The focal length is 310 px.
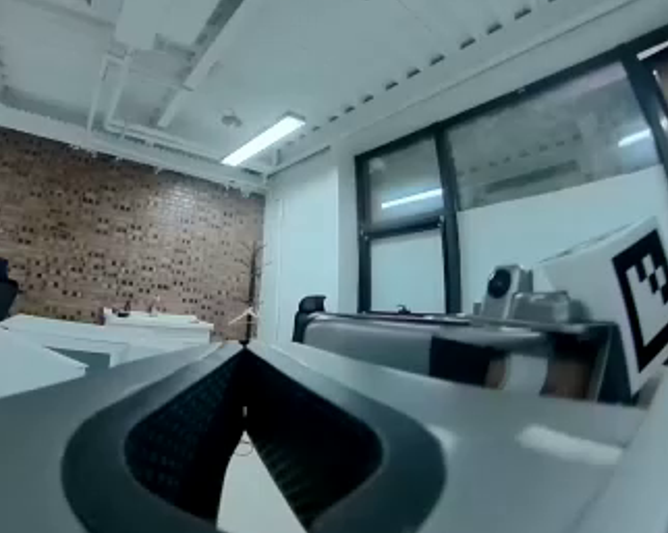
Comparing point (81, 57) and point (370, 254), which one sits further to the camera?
point (370, 254)

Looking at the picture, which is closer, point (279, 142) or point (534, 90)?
point (534, 90)

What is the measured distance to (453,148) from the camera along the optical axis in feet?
8.780

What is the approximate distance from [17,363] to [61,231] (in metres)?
2.714

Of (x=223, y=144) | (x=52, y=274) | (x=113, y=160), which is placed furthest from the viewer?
(x=223, y=144)

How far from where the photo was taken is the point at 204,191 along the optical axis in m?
3.487

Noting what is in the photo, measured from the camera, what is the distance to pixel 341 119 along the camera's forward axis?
2.997m

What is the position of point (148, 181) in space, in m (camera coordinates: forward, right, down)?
(2.974, -2.051, -0.901)

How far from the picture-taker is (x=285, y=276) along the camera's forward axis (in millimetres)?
3616

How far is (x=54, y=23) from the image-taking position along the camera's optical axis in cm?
126.0

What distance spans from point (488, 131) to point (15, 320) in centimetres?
315.1

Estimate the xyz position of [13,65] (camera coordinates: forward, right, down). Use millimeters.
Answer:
(1500, -2884, -1743)

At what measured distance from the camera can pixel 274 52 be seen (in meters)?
2.011

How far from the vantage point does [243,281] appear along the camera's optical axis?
12.588 ft

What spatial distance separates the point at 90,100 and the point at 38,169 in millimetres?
906

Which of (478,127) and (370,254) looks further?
(370,254)

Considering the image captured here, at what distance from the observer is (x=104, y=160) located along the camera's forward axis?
102.62 inches

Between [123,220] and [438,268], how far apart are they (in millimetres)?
3113

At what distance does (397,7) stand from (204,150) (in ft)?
7.832

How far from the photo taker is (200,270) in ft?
11.230

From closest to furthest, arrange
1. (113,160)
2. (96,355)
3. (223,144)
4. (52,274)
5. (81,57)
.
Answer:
1. (96,355)
2. (81,57)
3. (52,274)
4. (113,160)
5. (223,144)

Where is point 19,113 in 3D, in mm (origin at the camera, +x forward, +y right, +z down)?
(1872, -3121, -1426)

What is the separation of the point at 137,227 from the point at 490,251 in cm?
334.2
